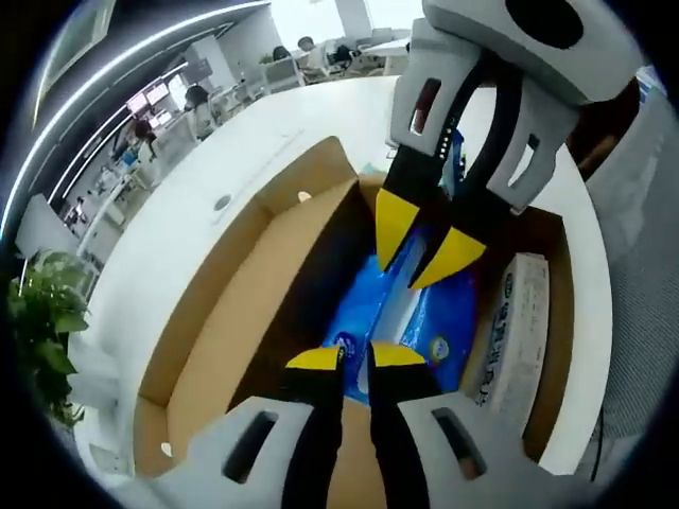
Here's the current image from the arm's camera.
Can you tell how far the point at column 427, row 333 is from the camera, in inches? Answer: 4.4 in
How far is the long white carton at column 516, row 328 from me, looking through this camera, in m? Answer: 0.095 m
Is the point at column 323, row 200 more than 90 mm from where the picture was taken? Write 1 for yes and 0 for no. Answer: 1
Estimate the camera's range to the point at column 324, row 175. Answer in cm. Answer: 18.1 cm
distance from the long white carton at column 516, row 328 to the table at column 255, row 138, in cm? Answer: 63.3 cm
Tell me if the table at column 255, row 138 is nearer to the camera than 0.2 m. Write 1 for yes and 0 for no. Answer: 0
